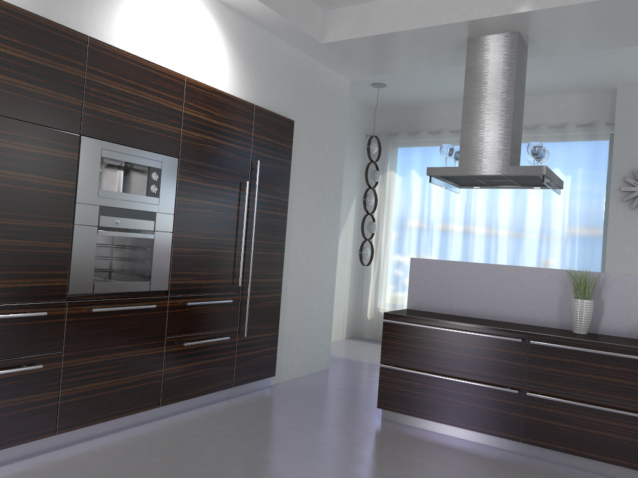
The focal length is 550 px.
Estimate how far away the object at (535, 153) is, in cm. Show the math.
Edge pixels: (536, 142), (536, 165)
Real size ≈ 19.2 cm
Size in pixels = 165 - 142 = 23 px
Depth = focal length × real size / size in pixels = 550 × 19.2 / 23 = 459.1 cm
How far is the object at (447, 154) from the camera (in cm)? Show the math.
Edge pixels: (444, 144), (444, 167)
Real size ≈ 20.3 cm
Size in pixels = 167 - 144 = 23 px
Depth = focal length × real size / size in pixels = 550 × 20.3 / 23 = 485.4 cm
